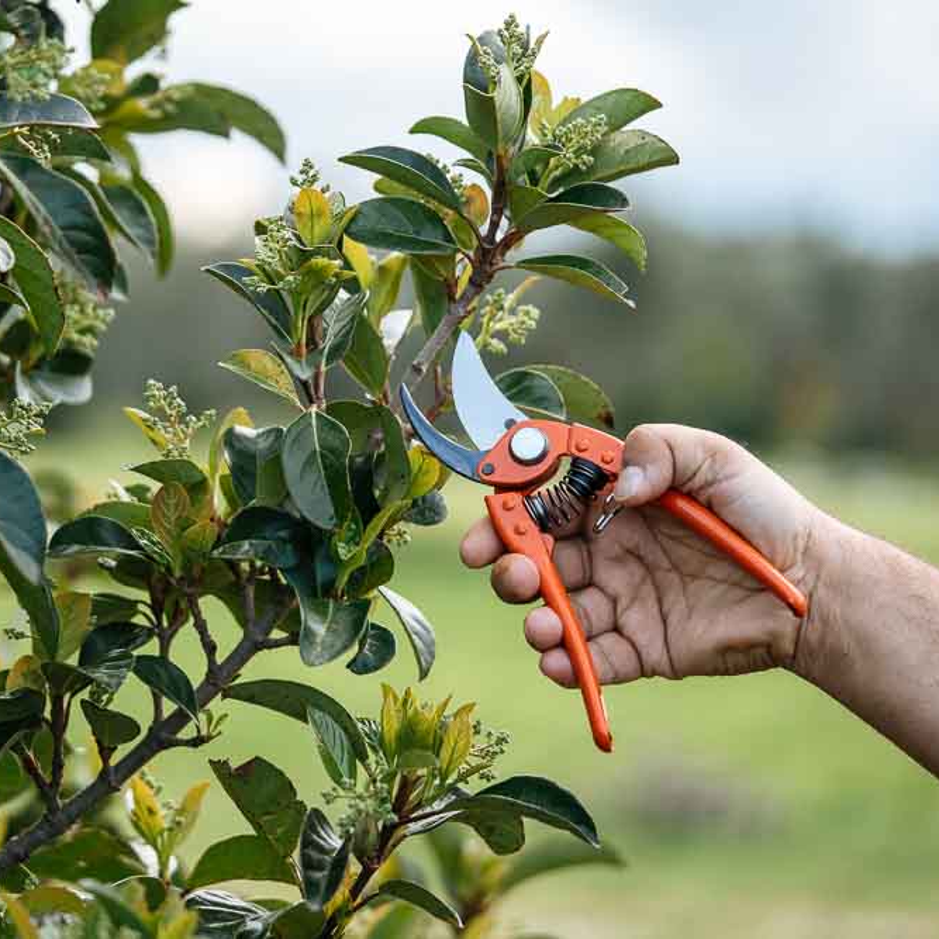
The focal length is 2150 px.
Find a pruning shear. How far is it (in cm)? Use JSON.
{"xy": [561, 501], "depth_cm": 98.4}
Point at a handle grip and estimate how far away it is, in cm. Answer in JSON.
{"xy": [555, 600], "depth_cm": 94.6}
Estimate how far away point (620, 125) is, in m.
0.85
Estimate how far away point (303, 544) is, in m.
0.81
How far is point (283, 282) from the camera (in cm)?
80.8
